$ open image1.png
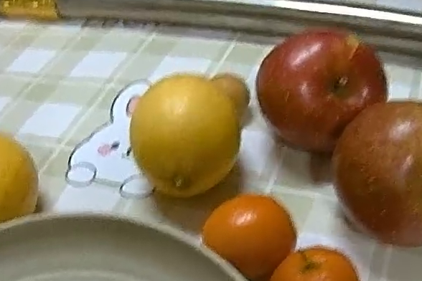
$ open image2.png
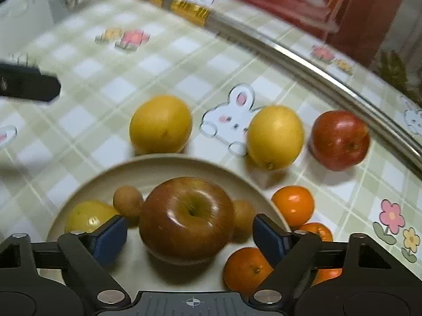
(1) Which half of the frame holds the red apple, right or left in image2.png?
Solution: right
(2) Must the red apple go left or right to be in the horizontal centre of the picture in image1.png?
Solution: left
